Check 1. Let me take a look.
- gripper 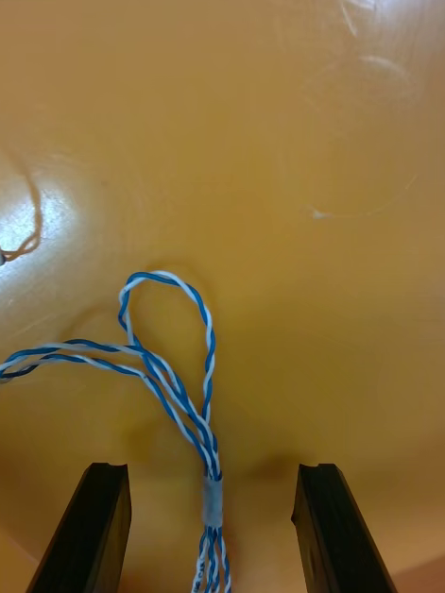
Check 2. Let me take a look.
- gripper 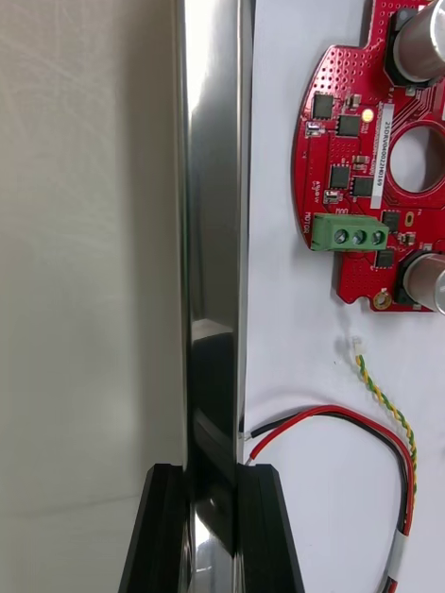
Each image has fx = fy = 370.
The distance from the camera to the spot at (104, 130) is 0.105 m.
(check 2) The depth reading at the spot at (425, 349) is 0.160 m.
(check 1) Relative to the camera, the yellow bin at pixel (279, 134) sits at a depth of 0.080 m.
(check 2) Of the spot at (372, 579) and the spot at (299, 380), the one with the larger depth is the spot at (372, 579).
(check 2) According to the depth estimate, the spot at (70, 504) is 0.133 m from the camera.
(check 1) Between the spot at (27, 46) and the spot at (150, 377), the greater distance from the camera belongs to the spot at (150, 377).
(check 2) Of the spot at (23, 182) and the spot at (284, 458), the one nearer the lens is the spot at (23, 182).
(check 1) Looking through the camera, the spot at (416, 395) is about 0.103 m away.
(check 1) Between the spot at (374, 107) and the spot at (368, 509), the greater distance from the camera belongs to the spot at (368, 509).
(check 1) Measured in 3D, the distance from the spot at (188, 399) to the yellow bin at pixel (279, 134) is 0.070 m.
